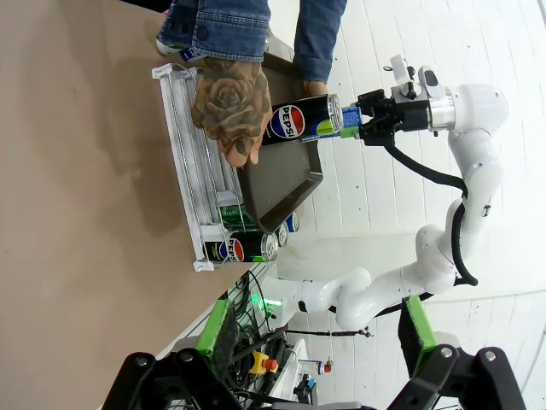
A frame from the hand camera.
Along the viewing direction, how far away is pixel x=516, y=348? Estimated at 165.5 cm.
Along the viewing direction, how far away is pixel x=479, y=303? Estimated at 176.4 cm.
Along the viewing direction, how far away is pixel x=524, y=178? Estimated at 147.6 cm.
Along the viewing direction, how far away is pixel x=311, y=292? Estimated at 103.2 cm.
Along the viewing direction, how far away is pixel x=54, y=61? Estimated at 30.0 cm.
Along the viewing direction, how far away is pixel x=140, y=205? Estimated at 45.5 cm.
